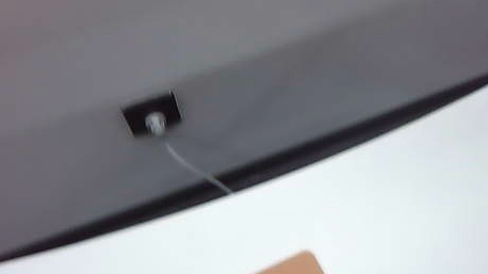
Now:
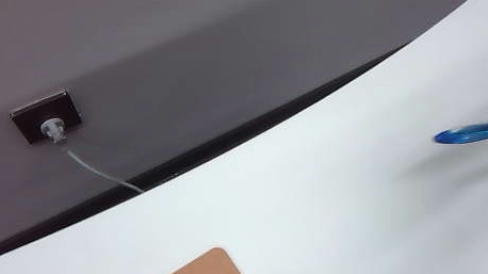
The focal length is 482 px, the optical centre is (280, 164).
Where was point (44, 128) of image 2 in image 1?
[148, 123]
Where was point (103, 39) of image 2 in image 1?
[210, 45]
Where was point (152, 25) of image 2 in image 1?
[255, 33]
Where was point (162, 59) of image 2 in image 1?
[260, 65]
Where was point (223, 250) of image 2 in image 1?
[311, 253]
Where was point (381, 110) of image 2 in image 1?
[481, 133]
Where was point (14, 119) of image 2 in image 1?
[123, 112]
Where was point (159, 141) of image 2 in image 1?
[246, 143]
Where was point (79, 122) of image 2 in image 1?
[179, 119]
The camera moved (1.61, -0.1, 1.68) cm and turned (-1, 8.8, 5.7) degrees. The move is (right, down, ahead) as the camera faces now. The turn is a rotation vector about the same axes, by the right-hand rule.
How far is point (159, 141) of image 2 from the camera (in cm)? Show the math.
Same point in image 1: (246, 143)
Lens distortion: small
Corrected for the turn = (246, 143) rotated by (1, -8.8, -5.7) degrees = (168, 141)
Parallax in x = 168 - 159 = 9 px, too small to triangulate
Estimated depth ≈ 100.6 cm
